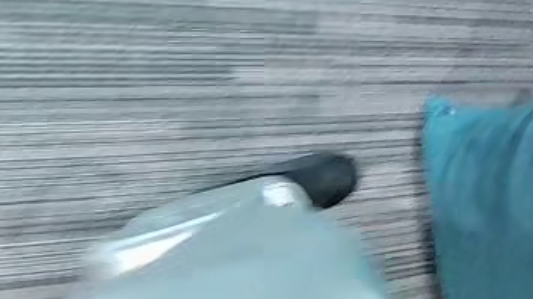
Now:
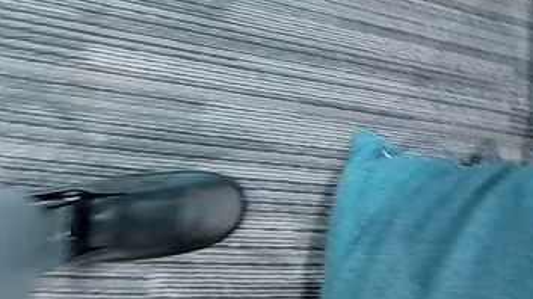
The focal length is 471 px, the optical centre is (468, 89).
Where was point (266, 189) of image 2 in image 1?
[374, 147]
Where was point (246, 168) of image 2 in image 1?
[357, 135]
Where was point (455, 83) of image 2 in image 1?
[491, 50]
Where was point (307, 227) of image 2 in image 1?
[408, 169]
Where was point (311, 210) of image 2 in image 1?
[408, 157]
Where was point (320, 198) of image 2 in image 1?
[412, 148]
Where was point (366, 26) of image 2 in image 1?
[416, 19]
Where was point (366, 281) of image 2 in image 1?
[465, 187]
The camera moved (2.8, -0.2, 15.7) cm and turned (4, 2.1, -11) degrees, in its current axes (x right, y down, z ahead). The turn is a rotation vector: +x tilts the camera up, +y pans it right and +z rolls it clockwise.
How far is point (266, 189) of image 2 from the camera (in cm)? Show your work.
Match in image 1: (374, 147)
Lens distortion: small
Without the rotation = (374, 147) rotated by (-4, -2.1, 11) degrees = (342, 160)
Parallax in x = 342 - 266 = 76 px
Pixels from centre = 342 - 468 = -126 px
Depth = (focal length * move right - pixels from centre * move ahead) / parallax = (471 * 2.8 - (-126) * 15.7) / 76 = (1318.8 - (-1978.2)) / 76 = 3297 / 76 = 43.4 cm
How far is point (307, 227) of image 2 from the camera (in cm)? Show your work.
Match in image 1: (408, 169)
Lens distortion: small
Without the rotation = (408, 169) rotated by (-4, -2.1, 11) degrees = (372, 189)
Parallax in x = 372 - 307 = 65 px
Pixels from centre = 372 - 468 = -96 px
Depth = (focal length * move right - pixels from centre * move ahead) / parallax = (471 * 2.8 - (-96) * 15.7) / 65 = (1318.8 - (-1507.2)) / 65 = 2826 / 65 = 43.5 cm
